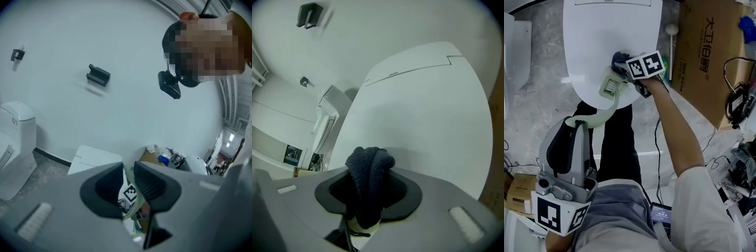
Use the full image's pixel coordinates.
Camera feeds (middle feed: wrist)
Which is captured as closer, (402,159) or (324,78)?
(402,159)

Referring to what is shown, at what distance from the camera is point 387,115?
0.164 meters

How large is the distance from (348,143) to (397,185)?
0.597ft

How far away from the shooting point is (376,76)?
283 mm

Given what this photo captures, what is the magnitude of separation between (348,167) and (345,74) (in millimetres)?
832

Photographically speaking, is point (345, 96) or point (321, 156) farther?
point (321, 156)

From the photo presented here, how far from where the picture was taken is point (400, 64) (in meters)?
0.217

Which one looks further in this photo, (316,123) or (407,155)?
(316,123)

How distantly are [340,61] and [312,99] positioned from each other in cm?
177.0

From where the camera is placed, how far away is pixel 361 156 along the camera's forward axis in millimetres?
86

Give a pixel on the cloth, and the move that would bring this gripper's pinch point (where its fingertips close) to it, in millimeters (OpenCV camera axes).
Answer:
(370, 176), offset (11, 2, -30)

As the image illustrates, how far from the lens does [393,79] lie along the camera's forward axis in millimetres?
204

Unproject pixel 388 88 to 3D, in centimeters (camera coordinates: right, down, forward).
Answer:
(3.2, -10.7, 20.1)

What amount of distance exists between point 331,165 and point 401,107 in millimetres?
288

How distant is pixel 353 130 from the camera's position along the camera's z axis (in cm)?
22.1

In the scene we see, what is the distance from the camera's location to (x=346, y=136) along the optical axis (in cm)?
23.3

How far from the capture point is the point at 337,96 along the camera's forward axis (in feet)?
2.080

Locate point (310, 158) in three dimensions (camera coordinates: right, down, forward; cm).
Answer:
(-212.2, 105.4, 170.1)
